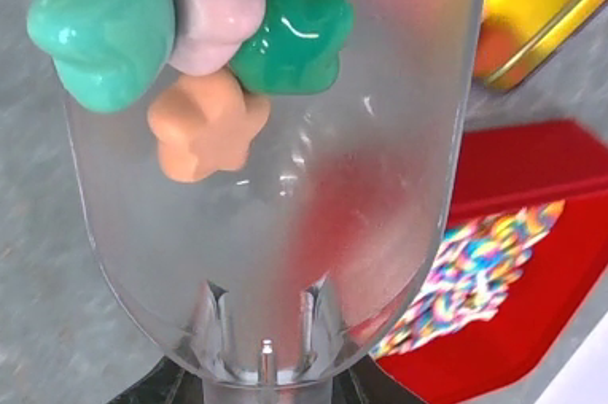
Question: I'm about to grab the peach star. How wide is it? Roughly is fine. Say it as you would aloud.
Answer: seventeen millimetres

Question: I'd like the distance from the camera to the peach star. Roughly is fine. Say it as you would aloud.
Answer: eighty-eight millimetres

